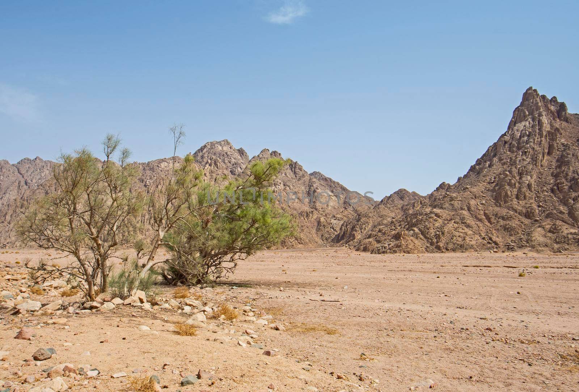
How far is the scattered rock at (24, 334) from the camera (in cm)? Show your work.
Opposite edges: (16, 334), (35, 335)
Physical size ~ 33.4 cm
Apparent size = sqrt((35 - 16)**2 + (335 - 334)**2) = 19 px
Focal length ~ 350 px
Distance = focal length * physical size / apparent size = 350 * 33.4 / 19 = 615.3 cm
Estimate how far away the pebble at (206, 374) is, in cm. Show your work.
Opposite edges: (197, 372), (212, 377)
Physical size ~ 23.1 cm
Apparent size = sqrt((212 - 197)**2 + (377 - 372)**2) = 16 px
Distance = focal length * physical size / apparent size = 350 * 23.1 / 16 = 505.3 cm
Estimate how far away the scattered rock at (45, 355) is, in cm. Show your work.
Opposite edges: (32, 356), (55, 351)
Physical size ~ 36.3 cm
Apparent size = sqrt((55 - 32)**2 + (356 - 351)**2) = 24 px
Distance = focal length * physical size / apparent size = 350 * 36.3 / 24 = 529.4 cm
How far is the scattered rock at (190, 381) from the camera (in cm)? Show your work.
Opposite edges: (180, 381), (197, 379)
Physical size ~ 23.3 cm
Apparent size = sqrt((197 - 180)**2 + (381 - 379)**2) = 17 px
Distance = focal length * physical size / apparent size = 350 * 23.3 / 17 = 479.7 cm
